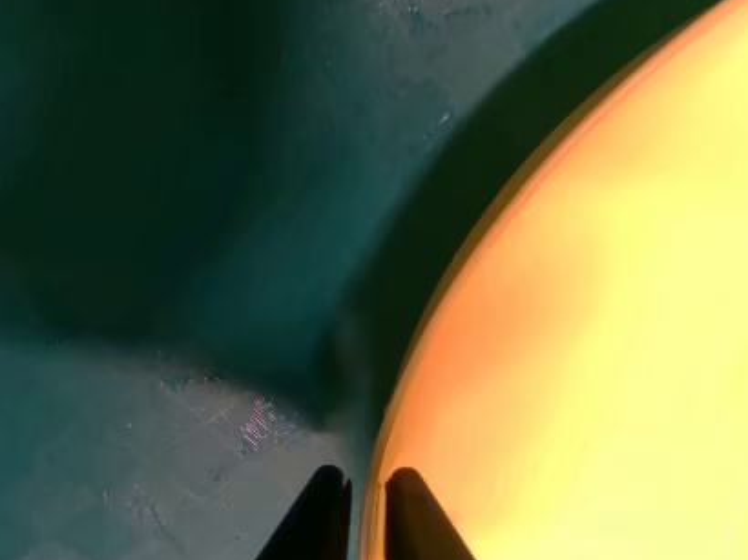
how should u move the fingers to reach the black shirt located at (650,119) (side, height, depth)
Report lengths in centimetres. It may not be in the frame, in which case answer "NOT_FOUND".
NOT_FOUND
What side-to-side motion aligns the claw with the yellow-green plate located at (657,285) in centimetres? It may not be in the frame, in which case answer "NOT_FOUND".
right 5.2
